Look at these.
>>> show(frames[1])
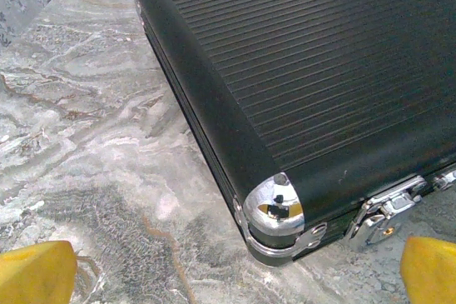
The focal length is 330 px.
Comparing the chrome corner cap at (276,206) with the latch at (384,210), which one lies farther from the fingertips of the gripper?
the latch
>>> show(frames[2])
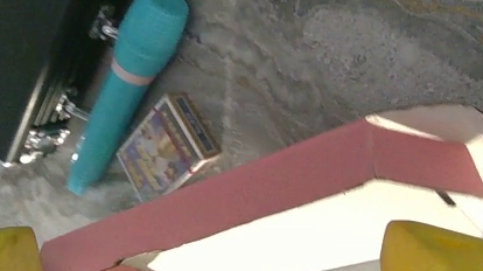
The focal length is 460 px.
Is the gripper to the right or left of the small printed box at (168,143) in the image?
right
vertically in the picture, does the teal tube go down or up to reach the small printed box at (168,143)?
down
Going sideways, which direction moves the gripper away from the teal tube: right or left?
right
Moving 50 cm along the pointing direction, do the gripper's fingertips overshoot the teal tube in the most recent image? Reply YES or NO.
YES
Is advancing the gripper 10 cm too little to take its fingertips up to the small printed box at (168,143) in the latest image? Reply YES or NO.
YES
